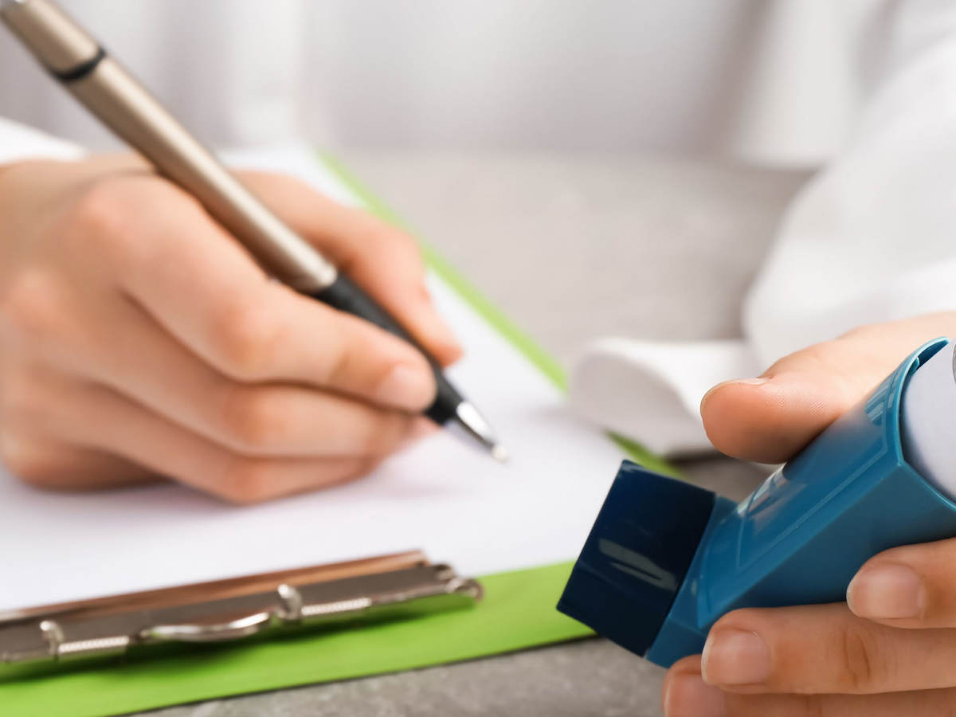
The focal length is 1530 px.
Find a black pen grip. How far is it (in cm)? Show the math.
Location: (385, 321)
Edges: (335, 279), (456, 409)
Span in pixels = sqrt((456 - 335)**2 + (409 - 279)**2) = 178 px
Real span ~ 3.3 cm
Depth = focal length * real span / span in pixels = 1530 * 3.3 / 178 = 28.4 cm
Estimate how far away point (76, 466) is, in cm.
27.2
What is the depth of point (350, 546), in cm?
26.3
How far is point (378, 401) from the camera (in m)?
0.276
